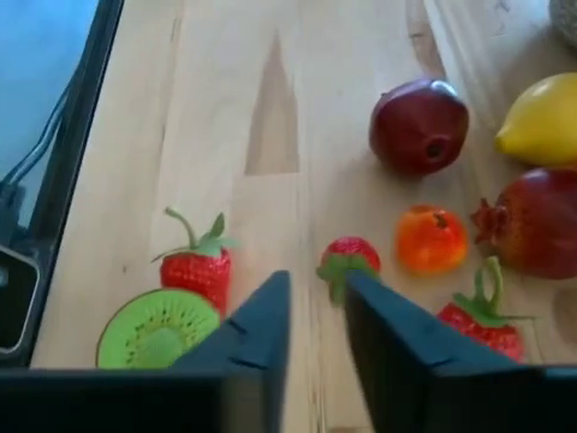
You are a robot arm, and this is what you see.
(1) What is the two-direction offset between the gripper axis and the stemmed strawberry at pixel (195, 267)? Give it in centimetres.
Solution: left by 4.9 centimetres; down by 2.3 centimetres
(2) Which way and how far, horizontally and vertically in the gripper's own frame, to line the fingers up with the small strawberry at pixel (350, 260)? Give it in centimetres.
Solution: right by 1.8 centimetres; down by 2.0 centimetres
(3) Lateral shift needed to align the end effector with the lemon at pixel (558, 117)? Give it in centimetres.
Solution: right by 11.1 centimetres
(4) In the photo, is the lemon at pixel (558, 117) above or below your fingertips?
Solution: above
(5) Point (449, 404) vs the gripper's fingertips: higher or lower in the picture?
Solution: lower
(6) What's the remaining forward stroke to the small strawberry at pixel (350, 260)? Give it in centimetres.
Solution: 5.4 centimetres
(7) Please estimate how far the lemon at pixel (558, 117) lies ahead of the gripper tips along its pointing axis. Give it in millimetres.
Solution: 80 millimetres
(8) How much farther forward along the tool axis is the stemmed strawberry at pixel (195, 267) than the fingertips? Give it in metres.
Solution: 0.051 metres
